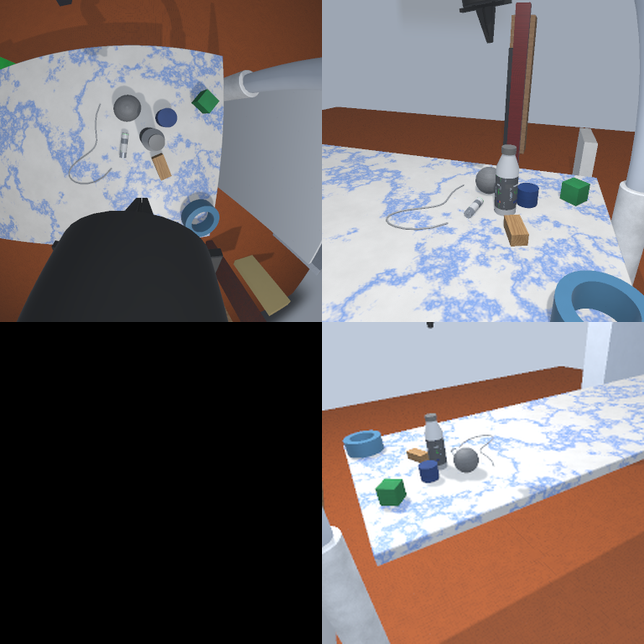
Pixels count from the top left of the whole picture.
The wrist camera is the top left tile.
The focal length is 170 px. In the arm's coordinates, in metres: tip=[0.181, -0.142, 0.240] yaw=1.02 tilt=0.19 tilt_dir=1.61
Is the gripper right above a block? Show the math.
Block: pixel (161, 166)
Spot straight below the gripper: (132, 144)
Offset right in the picture ≈ 0.074 m
Offset up in the picture ≈ -0.054 m
Picture right, in the arm's axes = (cos(yaw), sin(yaw)) = (cos(1.02), sin(1.02)) = (0.523, 0.852)
Picture up, in the arm's axes = (-sin(yaw), cos(yaw)) = (-0.852, 0.523)
Move = offset right × picture right + offset up × picture up = 0.074 × (0.523, 0.852) + (-0.054) × (-0.852, 0.523) = (0.085, 0.035) m
Target = tip + move = (0.181, -0.142) + (0.085, 0.035) = (0.266, -0.107) m
Length of the move = √(0.085² + 0.035²) = 0.092 m
Lined up (within 0.02 m)? 0.092 ≥ 0.02, so no
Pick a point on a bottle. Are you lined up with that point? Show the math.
Bottle: pixel (154, 140)
Spot straight below the gripper: (132, 144)
Offset right in the picture ≈ 0.036 m
Offset up in the picture ≈ 0.028 m
Picture right, in the arm's axes = (cos(yaw), sin(yaw)) = (cos(1.02), sin(1.02)) = (0.523, 0.852)
Picture up, in the arm's axes = (-sin(yaw), cos(yaw)) = (-0.852, 0.523)
Move = offset right × picture right + offset up × picture up = 0.036 × (0.523, 0.852) + 0.028 × (-0.852, 0.523) = (-0.005, 0.045) m
Target = tip + move = (0.181, -0.142) + (-0.005, 0.045) = (0.176, -0.097) m
Length of the move = √((-0.005)² + 0.045²) = 0.045 m
Lined up (within 0.02 m)? 0.045 ≥ 0.02, so no
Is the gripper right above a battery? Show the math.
Battery: pixel (123, 145)
Spot straight below the gripper: (132, 144)
Offset right in the picture ≈ -0.023 m
Offset up in the picture ≈ 0.001 m
Picture right, in the arm's axes = (cos(yaw), sin(yaw)) = (cos(1.02), sin(1.02)) = (0.523, 0.852)
Picture up, in the arm's axes = (-sin(yaw), cos(yaw)) = (-0.852, 0.523)
Move = offset right × picture right + offset up × picture up = -0.023 × (0.523, 0.852) + 0.001 × (-0.852, 0.523) = (-0.013, -0.019) m
Target = tip + move = (0.181, -0.142) + (-0.013, -0.019) = (0.168, -0.161) m
Length of the move = √((-0.013)² + (-0.019)²) = 0.023 m
Lined up (within 0.02 m)? 0.023 ≥ 0.02, so no
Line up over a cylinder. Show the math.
Cylinder: pixel (166, 118)
Spot straight below the gripper: (132, 144)
Offset right in the picture ≈ 0.080 m
Offset up in the picture ≈ 0.072 m
Picture right, in the arm's axes = (cos(yaw), sin(yaw)) = (cos(1.02), sin(1.02)) = (0.523, 0.852)
Picture up, in the arm's axes = (-sin(yaw), cos(yaw)) = (-0.852, 0.523)
Move = offset right × picture right + offset up × picture up = 0.080 × (0.523, 0.852) + 0.072 × (-0.852, 0.523) = (-0.020, 0.106) m
Target = tip + move = (0.181, -0.142) + (-0.020, 0.106) = (0.161, -0.036) m
Length of the move = √((-0.020)² + 0.106²) = 0.108 m
Lined up to begin with (within 0.02 m)? 0.108 ≥ 0.02, so no
